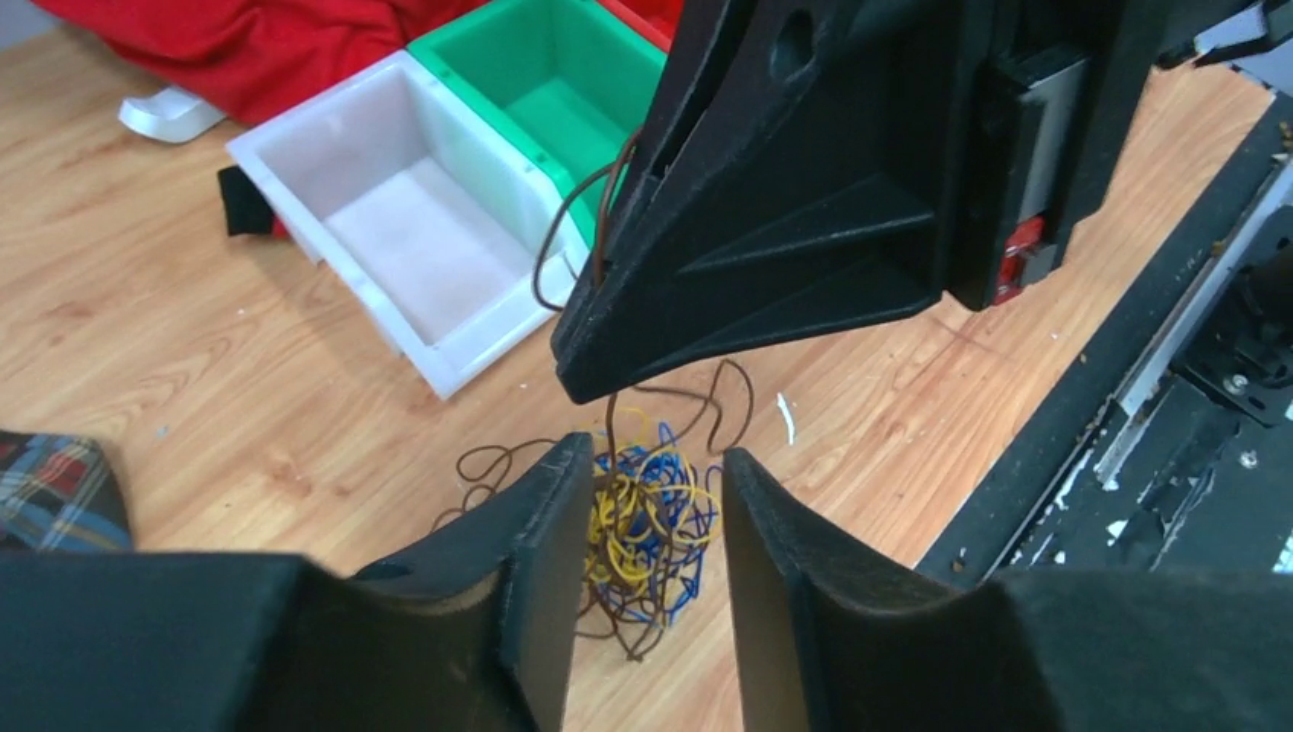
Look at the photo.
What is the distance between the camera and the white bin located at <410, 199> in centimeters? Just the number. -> 44.9
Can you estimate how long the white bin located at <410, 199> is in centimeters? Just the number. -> 18.5
